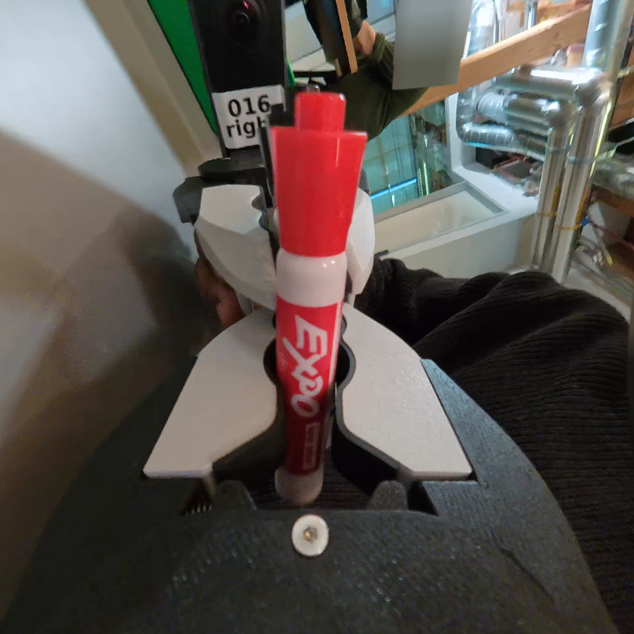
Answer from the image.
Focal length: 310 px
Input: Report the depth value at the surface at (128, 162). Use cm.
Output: About 18.1 cm.
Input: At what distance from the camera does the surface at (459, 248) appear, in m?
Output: Maybe 3.140 m.
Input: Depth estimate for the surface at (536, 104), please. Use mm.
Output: The surface at (536, 104) sits about 2468 mm away.
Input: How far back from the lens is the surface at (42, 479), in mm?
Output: Roughly 89 mm from the viewpoint.
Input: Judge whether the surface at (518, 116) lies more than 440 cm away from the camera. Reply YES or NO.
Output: NO
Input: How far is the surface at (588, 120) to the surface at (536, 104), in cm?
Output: approx 54.7 cm
